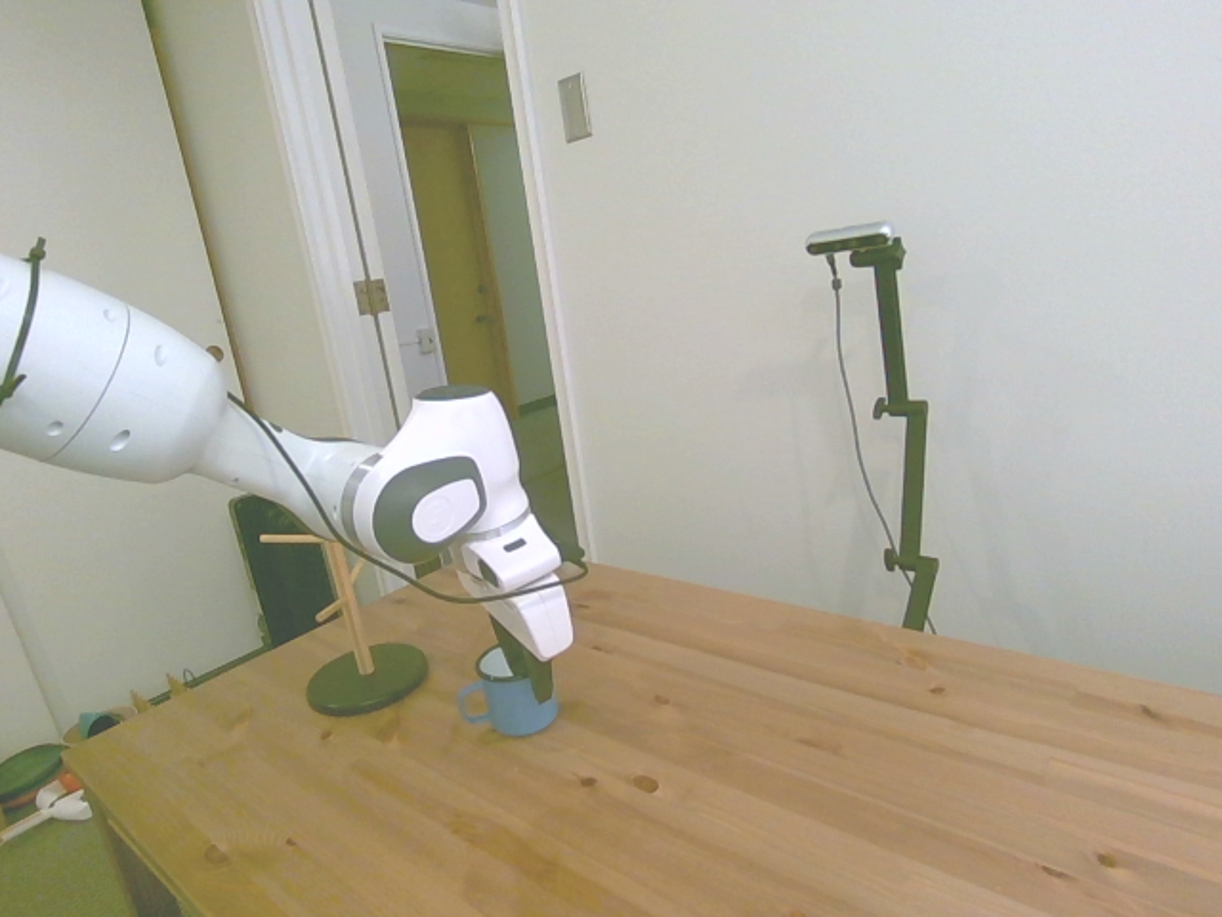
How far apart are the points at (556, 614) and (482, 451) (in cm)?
16.5
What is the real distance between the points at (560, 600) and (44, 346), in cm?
43.5
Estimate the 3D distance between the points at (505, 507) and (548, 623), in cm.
11.5
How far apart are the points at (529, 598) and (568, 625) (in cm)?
4.8
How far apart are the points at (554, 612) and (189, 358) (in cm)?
36.9
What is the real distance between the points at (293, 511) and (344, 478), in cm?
7.2
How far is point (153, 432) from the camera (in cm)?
46.2
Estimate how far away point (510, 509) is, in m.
0.713
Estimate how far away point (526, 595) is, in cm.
68.9
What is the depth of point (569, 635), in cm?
71.0
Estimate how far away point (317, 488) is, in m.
0.666
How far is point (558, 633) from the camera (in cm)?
70.3
